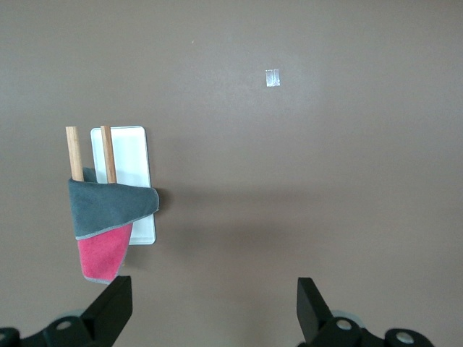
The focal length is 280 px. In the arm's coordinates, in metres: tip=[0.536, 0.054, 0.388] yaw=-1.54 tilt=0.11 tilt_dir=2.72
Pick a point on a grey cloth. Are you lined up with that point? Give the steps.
Grey cloth: pixel (103, 207)
Spot straight below the gripper: (238, 170)
Gap right in the picture ≈ -0.210 m
Gap up in the picture ≈ -0.038 m
Picture right, in the arm's axes = (cos(yaw), sin(yaw)) = (cos(-1.54), sin(-1.54)) = (0.031, -1.000)
Picture up, in the arm's axes = (-sin(yaw), cos(yaw)) = (1.000, 0.031)
Move = gap right · picture right + gap up · picture up = -0.210 · (0.031, -1.000) + (-0.038) · (1.000, 0.031) = (-0.045, 0.209) m
Goal = tip + move = (0.536, 0.054) + (-0.045, 0.209) = (0.491, 0.263) m
Length of the move = √((-0.045)² + 0.209²) = 0.214 m
Lined up (within 0.02 m)? 0.214 ≥ 0.02, so no
